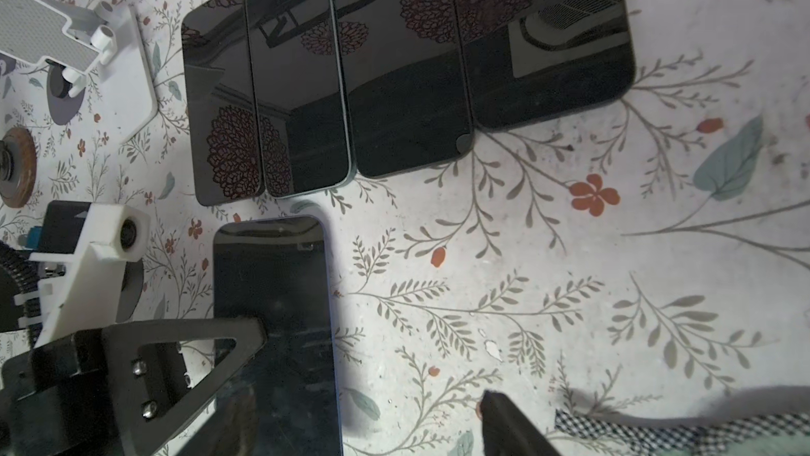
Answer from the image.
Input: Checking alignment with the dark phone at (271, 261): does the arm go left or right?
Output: left
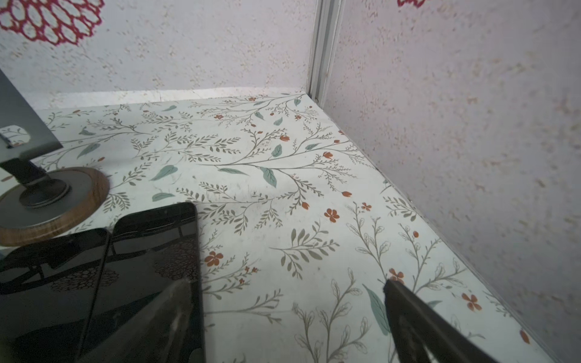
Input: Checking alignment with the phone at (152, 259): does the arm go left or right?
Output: left
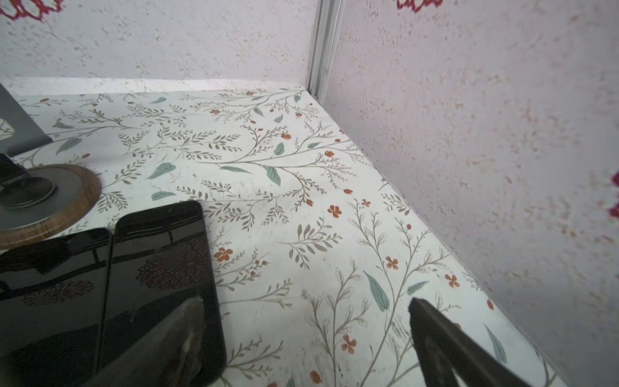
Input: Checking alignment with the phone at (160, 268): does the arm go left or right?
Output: left
